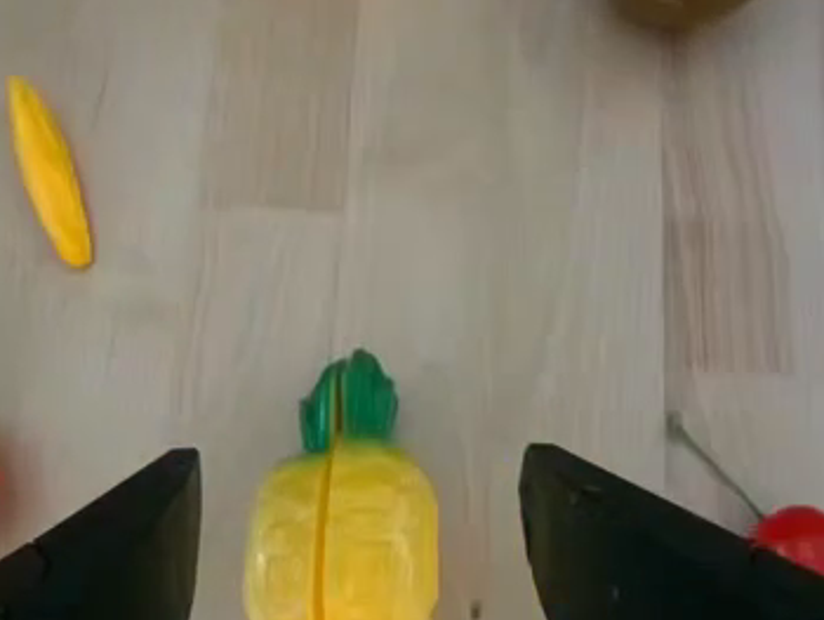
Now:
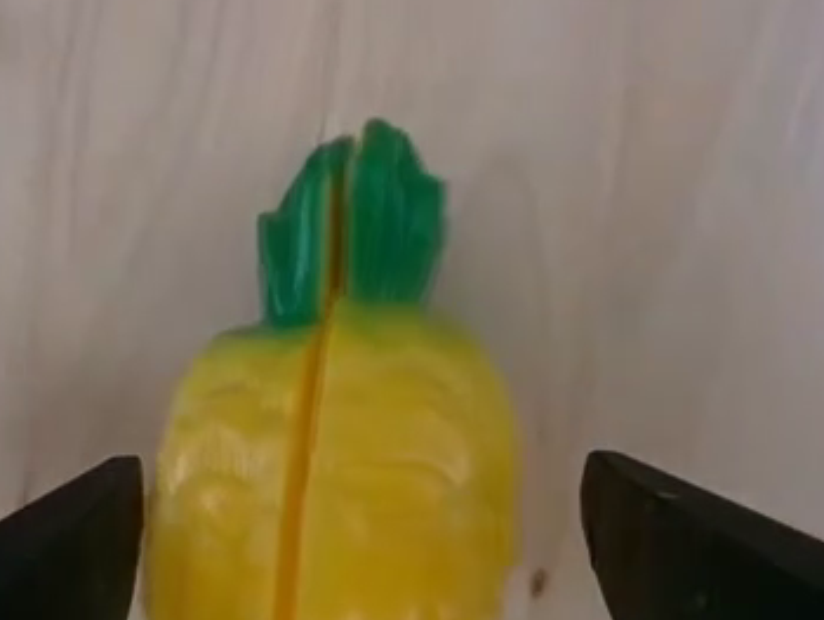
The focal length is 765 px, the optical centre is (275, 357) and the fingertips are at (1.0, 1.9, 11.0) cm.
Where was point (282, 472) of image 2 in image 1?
[315, 518]
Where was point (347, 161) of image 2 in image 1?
[343, 370]
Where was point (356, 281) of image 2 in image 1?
[348, 427]
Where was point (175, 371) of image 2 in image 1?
[256, 480]
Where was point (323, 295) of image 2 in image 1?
[332, 435]
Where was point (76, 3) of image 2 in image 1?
[194, 298]
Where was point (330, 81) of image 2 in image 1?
[333, 334]
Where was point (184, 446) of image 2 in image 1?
[265, 512]
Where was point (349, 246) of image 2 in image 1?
[344, 411]
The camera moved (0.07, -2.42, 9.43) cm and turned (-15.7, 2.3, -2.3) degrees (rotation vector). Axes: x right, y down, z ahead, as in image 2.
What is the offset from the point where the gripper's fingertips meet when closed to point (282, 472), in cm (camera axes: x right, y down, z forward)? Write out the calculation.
Match in image 1: (315, 518)
Lens distortion: small
Without the rotation = (315, 518) rotated by (15.7, -2.3, 2.3) degrees = (281, 307)
Disparity in y = 307 - 472 = -165 px
Pixels from centre = 307 - 357 = -50 px
Depth = (focal length * move down - pixels from centre * move ahead) / disparity = (765 * (-2.42) - (-50) * 9.43) / (-165) = (-1851.3 - (-471.5)) / (-165) = -1379.8 / (-165) = 8.4 cm
Right of the camera = (x - centre x) * depth / focal length = (282 - 275) * 8.4 / 765 = 0.1 cm
Down from the camera = (y - centre y) * depth / focal length = (472 - 357) * 8.4 / 765 = 1.3 cm
From the fingertips = (right, down, depth) - fingertips = (0.1, 1.3, 8.4) - (1.0, 1.9, 11.0) = (-0.9, -0.6, -2.6) cm
If I closed now, would that point be between the fingertips? maybe
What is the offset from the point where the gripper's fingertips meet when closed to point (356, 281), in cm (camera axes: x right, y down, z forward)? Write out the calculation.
Match in image 1: (348, 427)
Lens distortion: small
Without the rotation = (348, 427) rotated by (15.7, -2.3, 2.3) degrees = (319, 218)
Disparity in y = 218 - 281 = -63 px
Pixels from centre = 218 - 357 = -139 px
Depth = (focal length * move down - pixels from centre * move ahead) / disparity = (765 * (-2.42) - (-139) * 9.43) / (-63) = (-1851.3 - (-1310.77)) / (-63) = -540.53 / (-63) = 8.6 cm
Right of the camera = (x - centre x) * depth / focal length = (356 - 275) * 8.6 / 765 = 0.9 cm
Down from the camera = (y - centre y) * depth / focal length = (281 - 357) * 8.6 / 765 = -0.9 cm
From the fingertips = (right, down, depth) - fingertips = (0.9, -0.9, 8.6) - (1.0, 1.9, 11.0) = (-0.1, -2.8, -2.4) cm
If I closed now, would that point be between the fingertips? no
